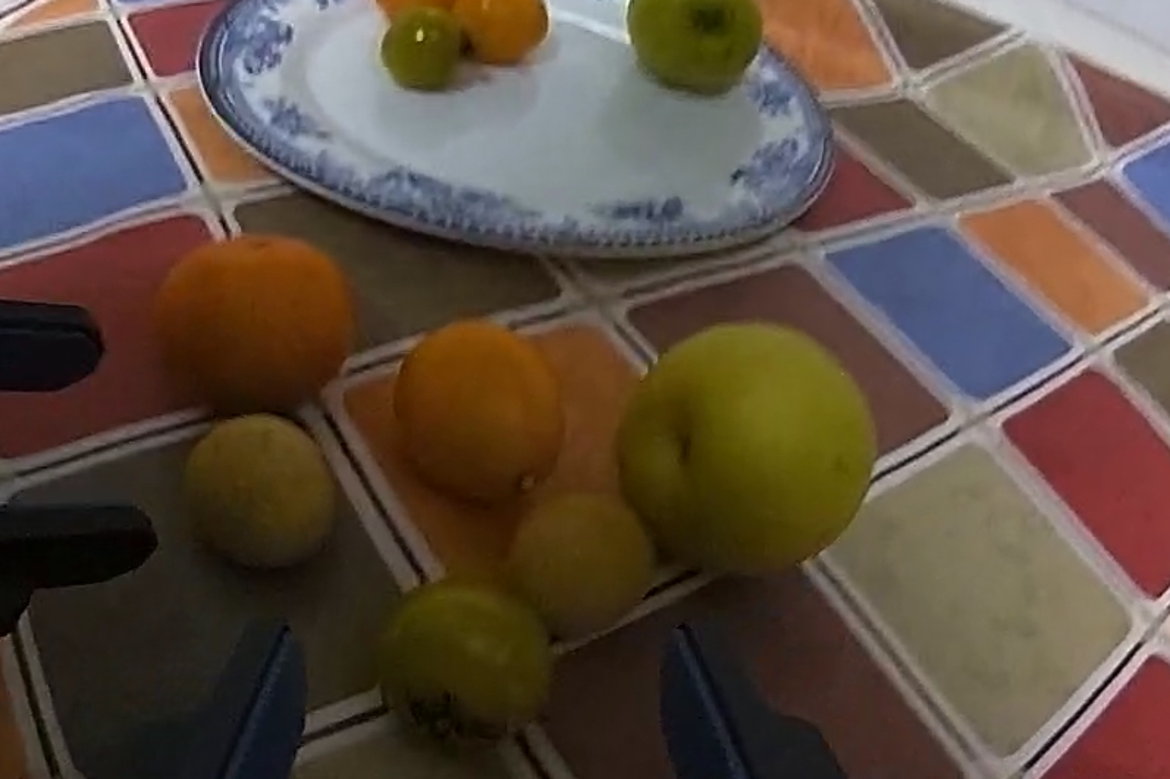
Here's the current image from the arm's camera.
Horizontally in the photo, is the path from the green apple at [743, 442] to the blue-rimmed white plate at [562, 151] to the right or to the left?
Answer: left
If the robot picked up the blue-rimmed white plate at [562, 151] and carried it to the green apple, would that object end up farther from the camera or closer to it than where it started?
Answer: closer
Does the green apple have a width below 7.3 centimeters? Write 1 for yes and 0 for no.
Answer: 1
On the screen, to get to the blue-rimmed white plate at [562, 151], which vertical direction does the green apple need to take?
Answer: up
